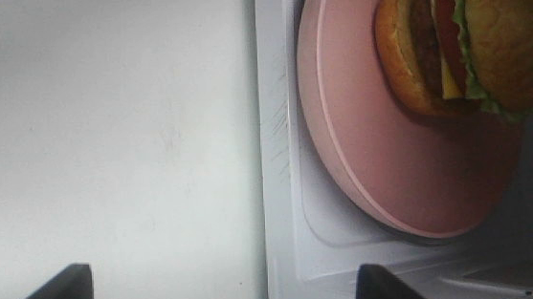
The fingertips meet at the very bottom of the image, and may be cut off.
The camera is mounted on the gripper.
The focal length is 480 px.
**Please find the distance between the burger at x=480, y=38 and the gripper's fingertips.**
217 millimetres.

